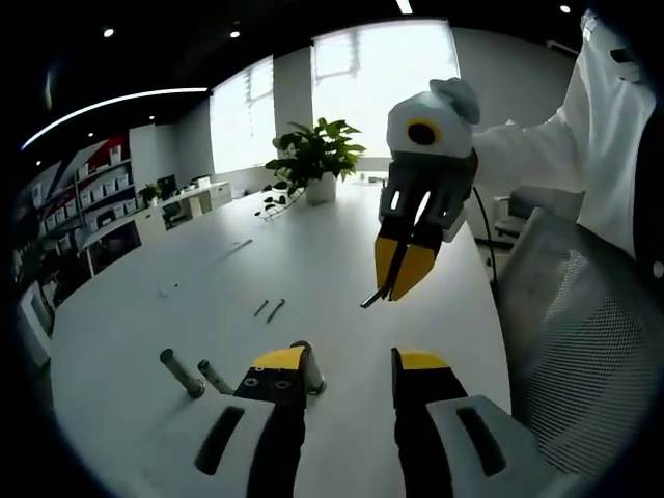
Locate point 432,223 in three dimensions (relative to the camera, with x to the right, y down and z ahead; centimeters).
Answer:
(6.9, -2.5, 16.8)

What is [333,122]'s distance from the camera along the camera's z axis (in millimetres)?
749

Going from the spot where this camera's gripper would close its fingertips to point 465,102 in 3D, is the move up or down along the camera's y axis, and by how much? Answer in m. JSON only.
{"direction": "up", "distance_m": 0.182}

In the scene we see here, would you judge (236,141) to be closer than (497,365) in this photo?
No

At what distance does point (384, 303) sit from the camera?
31.3 centimetres

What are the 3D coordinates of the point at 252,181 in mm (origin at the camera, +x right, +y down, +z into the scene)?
(-1540, -1190, 3216)

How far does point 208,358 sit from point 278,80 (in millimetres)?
3377

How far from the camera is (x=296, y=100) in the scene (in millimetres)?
2325

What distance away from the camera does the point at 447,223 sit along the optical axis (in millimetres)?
163

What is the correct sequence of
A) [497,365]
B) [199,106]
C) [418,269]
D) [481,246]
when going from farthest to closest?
[199,106] → [481,246] → [497,365] → [418,269]

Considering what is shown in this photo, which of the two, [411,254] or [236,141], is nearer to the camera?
[411,254]

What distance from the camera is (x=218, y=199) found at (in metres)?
2.753

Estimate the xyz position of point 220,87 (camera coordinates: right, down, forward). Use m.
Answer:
(-2.398, -3.150, 2.742)

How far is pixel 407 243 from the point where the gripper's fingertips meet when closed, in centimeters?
10.4

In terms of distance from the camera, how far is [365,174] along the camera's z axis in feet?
5.391

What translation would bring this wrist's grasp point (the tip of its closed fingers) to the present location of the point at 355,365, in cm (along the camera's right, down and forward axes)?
(0.5, 6.4, 10.4)

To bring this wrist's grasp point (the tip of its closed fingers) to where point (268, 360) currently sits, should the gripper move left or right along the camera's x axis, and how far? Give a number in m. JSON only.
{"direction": "left", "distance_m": 0.041}

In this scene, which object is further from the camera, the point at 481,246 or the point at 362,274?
the point at 481,246

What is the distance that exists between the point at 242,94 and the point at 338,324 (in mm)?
4037

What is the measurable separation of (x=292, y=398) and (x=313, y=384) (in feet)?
0.453

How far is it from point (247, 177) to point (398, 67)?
2803 mm

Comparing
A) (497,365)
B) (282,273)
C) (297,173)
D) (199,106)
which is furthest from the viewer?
(199,106)

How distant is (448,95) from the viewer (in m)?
0.135

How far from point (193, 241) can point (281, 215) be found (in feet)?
1.104

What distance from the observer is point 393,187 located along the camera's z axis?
0.195 meters

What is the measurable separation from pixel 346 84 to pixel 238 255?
8.512 feet

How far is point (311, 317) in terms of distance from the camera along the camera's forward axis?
0.964 ft
